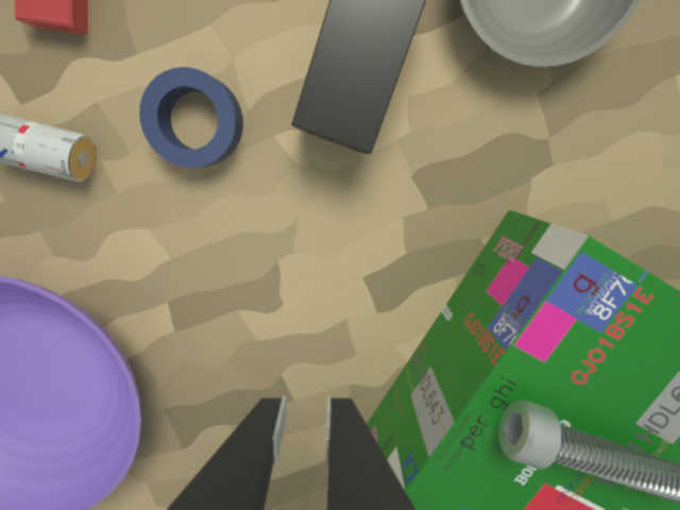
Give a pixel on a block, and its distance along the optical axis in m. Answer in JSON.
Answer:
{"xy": [356, 70], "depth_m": 0.188}

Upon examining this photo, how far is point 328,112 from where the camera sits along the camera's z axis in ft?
0.631

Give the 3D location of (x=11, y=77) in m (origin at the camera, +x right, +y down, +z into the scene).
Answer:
(-0.184, -0.099, 0.235)

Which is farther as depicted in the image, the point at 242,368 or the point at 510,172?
the point at 242,368

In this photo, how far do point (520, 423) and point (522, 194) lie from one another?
0.432 feet

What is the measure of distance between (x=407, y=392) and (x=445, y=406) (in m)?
0.049

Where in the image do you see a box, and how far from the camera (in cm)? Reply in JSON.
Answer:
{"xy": [545, 351], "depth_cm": 18.2}

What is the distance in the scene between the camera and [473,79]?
0.236 meters

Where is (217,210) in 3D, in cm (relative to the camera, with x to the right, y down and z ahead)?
(-7.4, -2.6, 25.3)

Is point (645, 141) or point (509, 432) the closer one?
point (509, 432)

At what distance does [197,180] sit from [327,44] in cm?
11.2

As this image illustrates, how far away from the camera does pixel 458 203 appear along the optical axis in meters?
0.252

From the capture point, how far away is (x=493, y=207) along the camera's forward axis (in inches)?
9.94

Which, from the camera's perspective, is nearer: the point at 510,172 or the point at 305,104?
the point at 305,104

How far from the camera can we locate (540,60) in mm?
209

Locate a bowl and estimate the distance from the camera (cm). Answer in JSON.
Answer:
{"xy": [61, 403], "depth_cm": 27.8}

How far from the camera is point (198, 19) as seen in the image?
0.750ft

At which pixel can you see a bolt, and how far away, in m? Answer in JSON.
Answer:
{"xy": [582, 452], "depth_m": 0.172}

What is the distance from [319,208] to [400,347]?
10.4cm

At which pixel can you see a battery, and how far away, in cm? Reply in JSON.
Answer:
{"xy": [46, 149], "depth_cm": 21.9}

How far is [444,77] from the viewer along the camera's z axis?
0.236 m

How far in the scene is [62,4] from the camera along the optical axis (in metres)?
0.213
